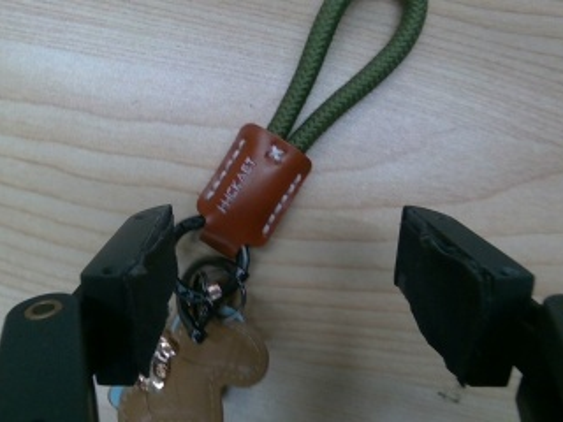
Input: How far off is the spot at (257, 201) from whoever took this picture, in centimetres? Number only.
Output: 11.5
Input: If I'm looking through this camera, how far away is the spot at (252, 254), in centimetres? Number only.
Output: 12.7
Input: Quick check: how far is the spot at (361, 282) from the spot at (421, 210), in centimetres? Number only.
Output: 4.2
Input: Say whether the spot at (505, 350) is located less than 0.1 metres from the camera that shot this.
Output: yes
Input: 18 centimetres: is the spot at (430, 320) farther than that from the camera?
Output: no
